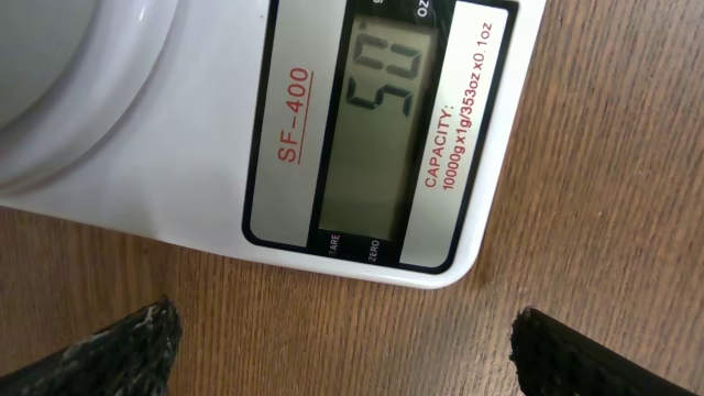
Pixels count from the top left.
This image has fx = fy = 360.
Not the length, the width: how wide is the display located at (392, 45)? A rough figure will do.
2 cm
